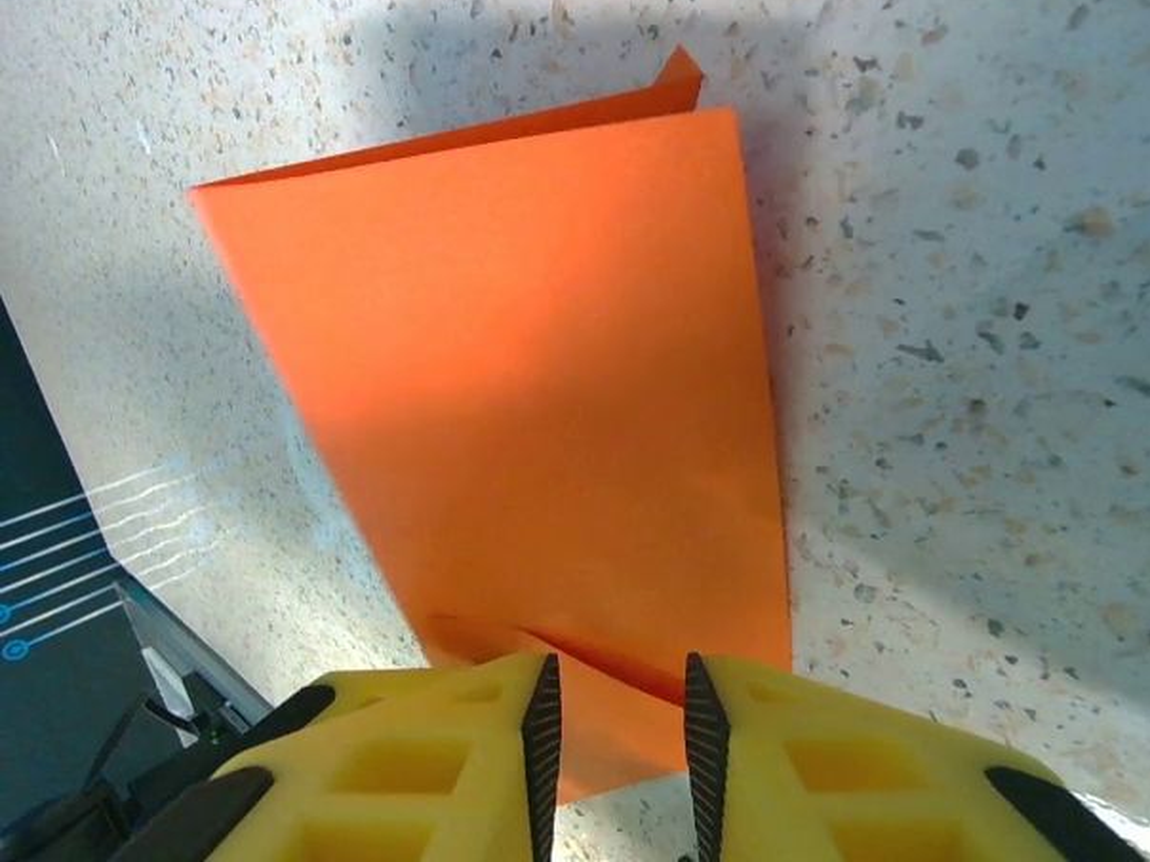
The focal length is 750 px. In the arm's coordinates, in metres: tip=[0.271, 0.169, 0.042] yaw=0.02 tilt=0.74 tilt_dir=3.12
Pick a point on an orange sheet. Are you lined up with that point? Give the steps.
Orange sheet: pixel (505, 314)
Going straight down, the gripper lands at: (773, 562)
Gap right in the image ~ -0.038 m
Gap up in the image ~ 0.037 m
Image right, in the arm's axes = (cos(yaw), sin(yaw)) = (cos(0.02), sin(0.02)) = (1.000, 0.020)
Image up, in the arm's axes = (-sin(yaw), cos(yaw)) = (-0.020, 1.000)
Move = gap right * image right + gap up * image up = -0.038 * (1.000, 0.020) + 0.037 * (-0.020, 1.000) = (-0.039, 0.036) m
Goal = tip + move = (0.271, 0.169) + (-0.039, 0.036) = (0.232, 0.205) m
Distance to move = sqrt((-0.039)**2 + 0.036**2) = 0.053 m
Lined up (within 0.02 m)? 0.053 >= 0.02, so no
